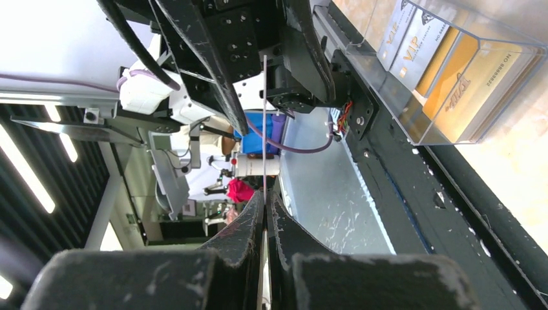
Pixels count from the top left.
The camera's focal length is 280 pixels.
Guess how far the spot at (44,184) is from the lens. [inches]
118.7 in
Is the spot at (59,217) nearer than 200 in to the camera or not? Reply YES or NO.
YES
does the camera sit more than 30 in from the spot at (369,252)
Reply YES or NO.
NO
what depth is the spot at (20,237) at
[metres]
2.798 m
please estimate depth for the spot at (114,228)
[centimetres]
405.5 cm
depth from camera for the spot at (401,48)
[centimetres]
32.4 cm
